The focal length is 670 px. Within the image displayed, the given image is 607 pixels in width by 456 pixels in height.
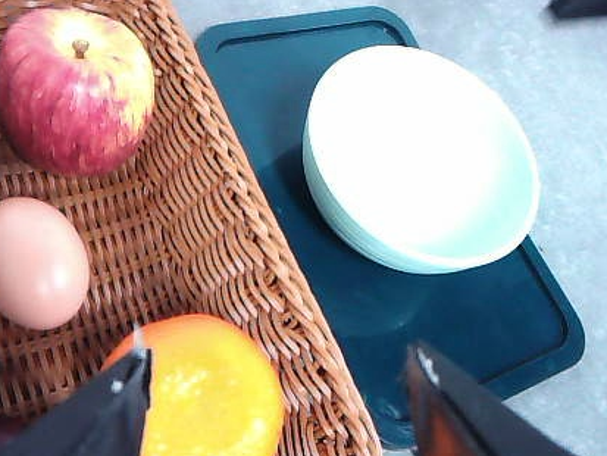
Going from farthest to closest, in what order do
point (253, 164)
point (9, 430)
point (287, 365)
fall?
point (253, 164) > point (287, 365) > point (9, 430)

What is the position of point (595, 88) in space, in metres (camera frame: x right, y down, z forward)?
(0.233, -0.111, 0.539)

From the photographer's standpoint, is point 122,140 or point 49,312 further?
point 122,140

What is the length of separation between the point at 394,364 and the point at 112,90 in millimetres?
204

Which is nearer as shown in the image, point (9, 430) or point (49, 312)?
point (9, 430)

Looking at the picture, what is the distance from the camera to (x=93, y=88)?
0.284 meters

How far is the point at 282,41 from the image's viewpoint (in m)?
0.439

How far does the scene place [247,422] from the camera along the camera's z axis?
255mm

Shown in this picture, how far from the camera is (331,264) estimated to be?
38.1 centimetres

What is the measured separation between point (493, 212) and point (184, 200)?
7.04 inches

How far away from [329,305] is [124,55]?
0.169m

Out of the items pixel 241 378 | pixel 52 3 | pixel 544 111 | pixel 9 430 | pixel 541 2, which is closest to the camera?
pixel 9 430

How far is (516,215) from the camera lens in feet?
1.229

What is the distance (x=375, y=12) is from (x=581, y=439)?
306 mm

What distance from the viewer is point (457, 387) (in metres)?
0.109

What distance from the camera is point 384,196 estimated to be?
408mm

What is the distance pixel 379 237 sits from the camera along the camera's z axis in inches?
13.07

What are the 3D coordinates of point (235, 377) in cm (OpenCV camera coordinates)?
(-2.6, 5.8, 26.0)

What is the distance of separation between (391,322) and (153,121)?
17.1cm

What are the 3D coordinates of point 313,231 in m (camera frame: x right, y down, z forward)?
(0.006, 0.002, 0.387)

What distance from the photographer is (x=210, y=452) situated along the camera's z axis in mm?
247

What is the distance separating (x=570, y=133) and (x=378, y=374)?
0.861ft

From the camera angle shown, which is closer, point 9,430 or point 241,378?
point 9,430
